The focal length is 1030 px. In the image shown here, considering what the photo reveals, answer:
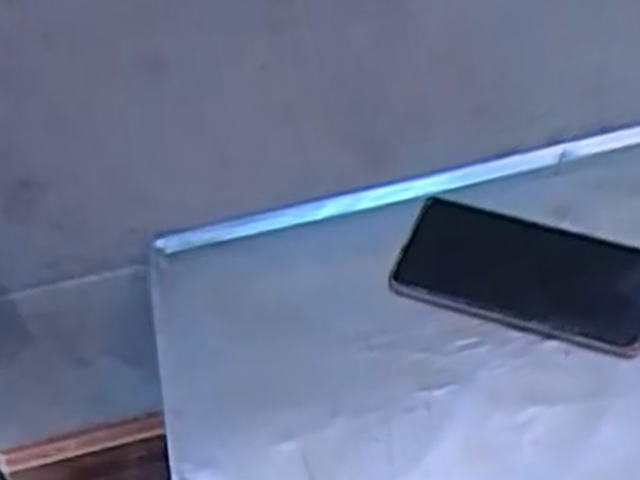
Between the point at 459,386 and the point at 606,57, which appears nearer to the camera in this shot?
the point at 459,386

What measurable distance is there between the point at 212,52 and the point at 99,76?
6.7 cm

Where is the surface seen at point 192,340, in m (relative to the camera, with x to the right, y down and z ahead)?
(-0.076, 0.062, 0.640)

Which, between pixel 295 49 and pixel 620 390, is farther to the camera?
pixel 295 49

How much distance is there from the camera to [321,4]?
1.996 ft

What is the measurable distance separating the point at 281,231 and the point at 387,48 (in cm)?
13.8

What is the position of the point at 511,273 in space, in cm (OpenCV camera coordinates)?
(11.8, 2.0, 63.0)

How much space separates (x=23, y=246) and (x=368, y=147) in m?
0.233

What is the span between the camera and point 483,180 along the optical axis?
68.6 centimetres

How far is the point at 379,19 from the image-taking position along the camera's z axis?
0.621m

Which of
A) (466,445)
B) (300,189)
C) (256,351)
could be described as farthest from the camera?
(300,189)

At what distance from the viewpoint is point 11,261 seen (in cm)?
71.7

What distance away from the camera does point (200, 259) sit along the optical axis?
69.5 cm

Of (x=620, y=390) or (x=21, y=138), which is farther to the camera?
(x=21, y=138)

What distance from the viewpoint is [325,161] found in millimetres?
691

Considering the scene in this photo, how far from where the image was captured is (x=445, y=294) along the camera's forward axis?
631 millimetres

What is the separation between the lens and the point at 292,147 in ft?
2.256

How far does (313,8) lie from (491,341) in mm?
217

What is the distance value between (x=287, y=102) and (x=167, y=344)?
0.548ft

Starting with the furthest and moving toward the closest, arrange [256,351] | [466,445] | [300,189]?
[300,189] > [256,351] > [466,445]

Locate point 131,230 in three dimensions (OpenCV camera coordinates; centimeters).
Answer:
(-12.2, -0.5, 71.0)

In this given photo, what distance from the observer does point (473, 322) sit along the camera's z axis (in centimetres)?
61.9

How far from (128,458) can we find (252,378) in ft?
0.907
